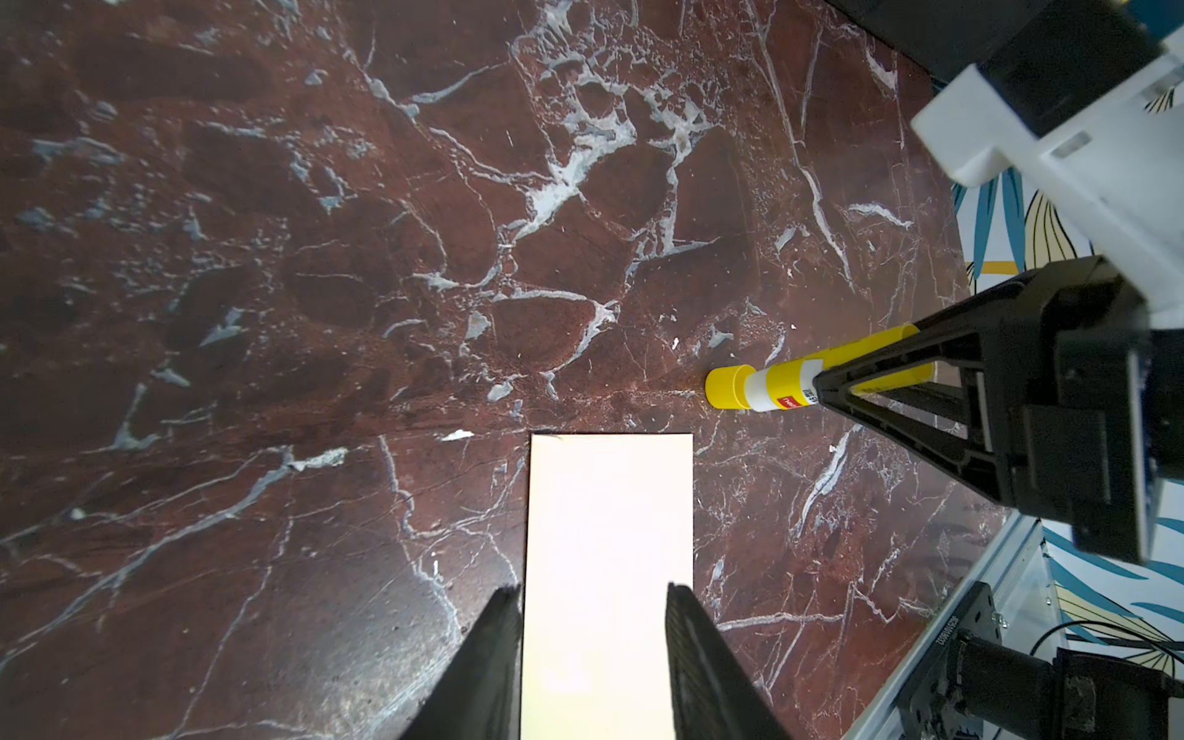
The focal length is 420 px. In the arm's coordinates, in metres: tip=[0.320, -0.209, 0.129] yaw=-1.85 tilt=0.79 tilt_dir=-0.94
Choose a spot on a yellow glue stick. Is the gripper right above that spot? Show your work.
Yellow glue stick: at (774, 389)
Where the gripper would land: (461, 516)
Offset right in the picture ≈ 0.158 m
Offset up in the picture ≈ 0.057 m
Picture right, in the arm's axes = (cos(yaw), sin(yaw)) = (cos(-1.85), sin(-1.85)) = (-0.276, -0.961)
Picture up, in the arm's axes = (-sin(yaw), cos(yaw)) = (0.961, -0.276)
Move = offset right × picture right + offset up × picture up = 0.158 × (-0.276, -0.961) + 0.057 × (0.961, -0.276) = (0.011, -0.168) m
New position = tip + move = (0.320, -0.209) + (0.011, -0.168) = (0.331, -0.377) m
Distance to move = √(0.011² + (-0.168)²) = 0.168 m
Lined up (within 0.02 m)? 0.168 ≥ 0.02, so no
